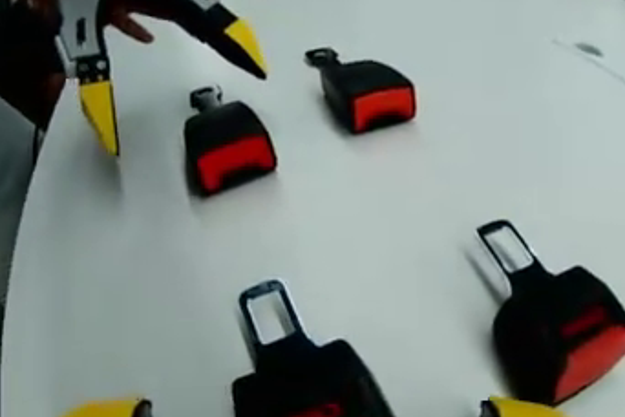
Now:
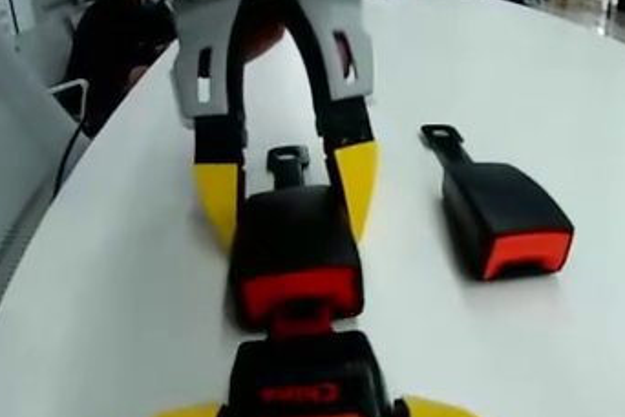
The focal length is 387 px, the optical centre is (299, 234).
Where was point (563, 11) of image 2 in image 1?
out of view
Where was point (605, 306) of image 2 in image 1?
[459, 134]
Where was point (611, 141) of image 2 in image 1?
[472, 33]
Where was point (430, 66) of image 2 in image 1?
[312, 8]
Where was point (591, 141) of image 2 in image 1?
[452, 36]
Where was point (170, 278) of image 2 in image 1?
[141, 189]
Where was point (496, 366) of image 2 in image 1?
[375, 178]
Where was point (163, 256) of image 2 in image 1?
[132, 179]
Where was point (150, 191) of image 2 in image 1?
hidden
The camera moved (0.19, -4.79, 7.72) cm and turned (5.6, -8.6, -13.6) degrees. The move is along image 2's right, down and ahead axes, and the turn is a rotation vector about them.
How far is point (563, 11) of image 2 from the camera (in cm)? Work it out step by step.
In image 1: out of view, so can't triangulate
Estimated depth ≈ 409.6 cm
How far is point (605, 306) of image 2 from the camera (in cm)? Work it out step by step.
In image 1: (459, 134)
Lens distortion: too large to triangulate
Estimated depth ≈ 14.0 cm
